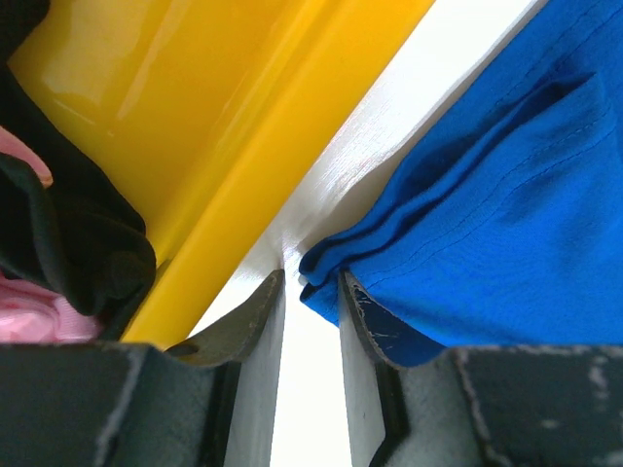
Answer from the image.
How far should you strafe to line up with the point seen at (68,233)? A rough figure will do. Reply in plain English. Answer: That's 58mm left.
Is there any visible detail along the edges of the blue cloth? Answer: Yes, a line of stitching runs along its hemmed edges.
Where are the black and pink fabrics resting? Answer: They are in the yellow container at the left.
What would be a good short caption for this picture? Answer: Gripper reaching for blue cloth
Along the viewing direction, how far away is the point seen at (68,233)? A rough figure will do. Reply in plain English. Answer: I'd say 91mm.
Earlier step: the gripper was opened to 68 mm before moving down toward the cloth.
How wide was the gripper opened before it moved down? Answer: It was opened to 68 mm.
